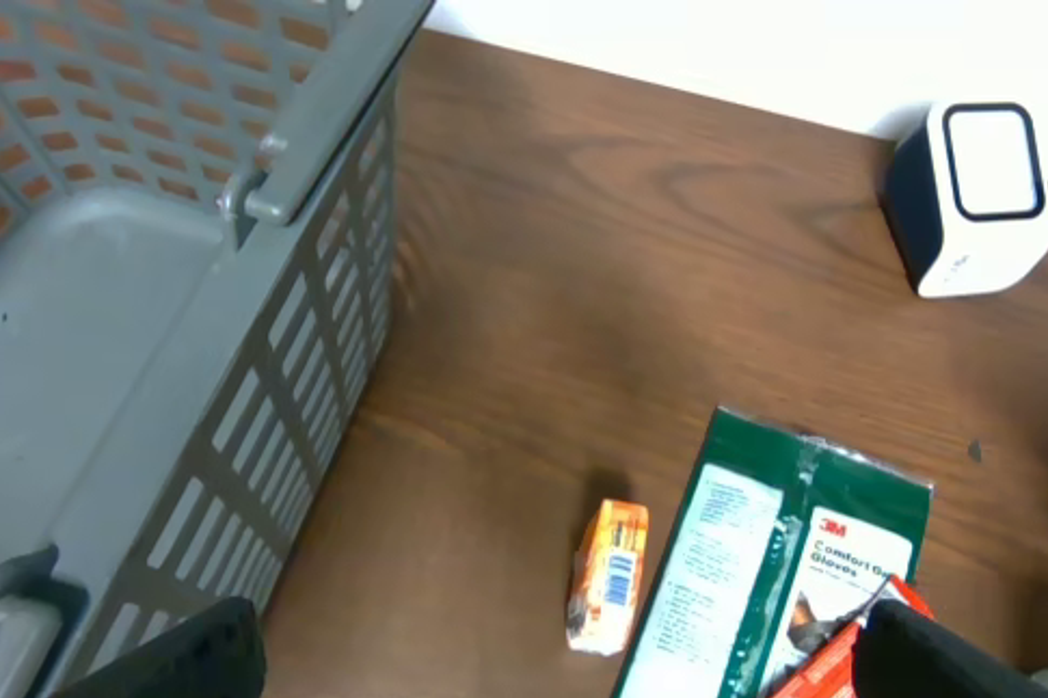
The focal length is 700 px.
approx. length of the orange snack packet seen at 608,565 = 0.077 m
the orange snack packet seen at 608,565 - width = 0.034 m
